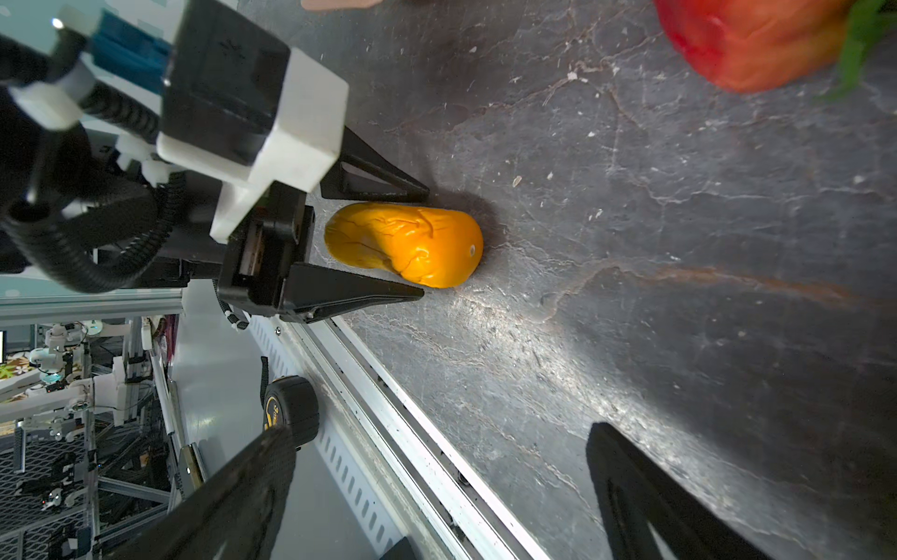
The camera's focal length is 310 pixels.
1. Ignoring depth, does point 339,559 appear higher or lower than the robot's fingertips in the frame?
lower
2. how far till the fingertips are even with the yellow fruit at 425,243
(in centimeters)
approx. 9.8 cm
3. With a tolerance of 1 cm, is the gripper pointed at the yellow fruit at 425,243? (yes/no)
no
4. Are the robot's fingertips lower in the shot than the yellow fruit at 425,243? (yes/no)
yes
